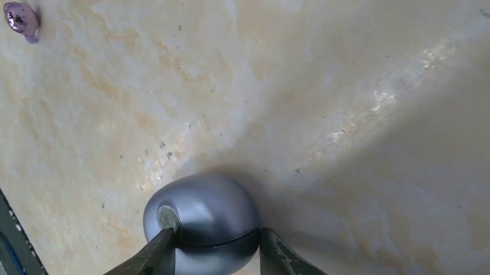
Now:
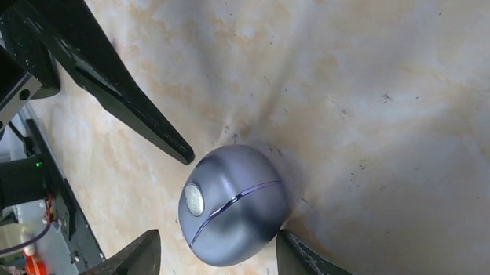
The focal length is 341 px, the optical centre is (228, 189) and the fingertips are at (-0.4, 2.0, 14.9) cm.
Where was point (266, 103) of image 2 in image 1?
[202, 138]
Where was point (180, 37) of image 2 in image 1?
[121, 43]
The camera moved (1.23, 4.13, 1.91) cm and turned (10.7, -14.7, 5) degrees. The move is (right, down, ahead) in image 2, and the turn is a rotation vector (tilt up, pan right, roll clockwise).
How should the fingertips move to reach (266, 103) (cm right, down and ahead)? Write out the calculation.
Same point in image 1: (202, 138)
Lens distortion: small
Corrected for the turn = (202, 138) rotated by (-10.7, 14.7, -5) degrees = (289, 201)
Parallax in y = 201 - 103 = 98 px
Pixels from centre = 201 - 189 = 12 px
Depth = (focal length * move down - pixels from centre * move ahead) / parallax = (341 * 4.13 - 12 * 1.91) / 98 = (1408.33 - 22.92) / 98 = 1385.41 / 98 = 14.1 cm
Right of the camera = (x - centre x) * depth / focal length = (266 - 228) * 14.1 / 341 = 1.6 cm
Down from the camera = (y - centre y) * depth / focal length = (103 - 189) * 14.1 / 341 = -3.6 cm
From the fingertips = (right, down, depth) - fingertips = (1.6, -3.6, 14.1) - (-0.4, 2.0, 14.9) = (2.0, -5.6, -0.8) cm
Would the fingertips close on that exact spot? no
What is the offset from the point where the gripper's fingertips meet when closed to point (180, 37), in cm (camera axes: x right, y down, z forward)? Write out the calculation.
Same point in image 1: (121, 43)
Lens distortion: small
Corrected for the turn = (121, 43) rotated by (-10.7, 14.7, -5) degrees = (207, 124)
Parallax in y = 124 - 37 = 87 px
Pixels from centre = 124 - 189 = -65 px
Depth = (focal length * move down - pixels from centre * move ahead) / parallax = (341 * 4.13 - (-65) * 1.91) / 87 = (1408.33 - (-124.15)) / 87 = 1532.48 / 87 = 17.6 cm
Right of the camera = (x - centre x) * depth / focal length = (180 - 228) * 17.6 / 341 = -2.5 cm
Down from the camera = (y - centre y) * depth / focal length = (37 - 189) * 17.6 / 341 = -7.8 cm
From the fingertips = (right, down, depth) - fingertips = (-2.5, -7.8, 17.6) - (-0.4, 2.0, 14.9) = (-2.1, -9.8, 2.7) cm
Would the fingertips close on that exact spot? no
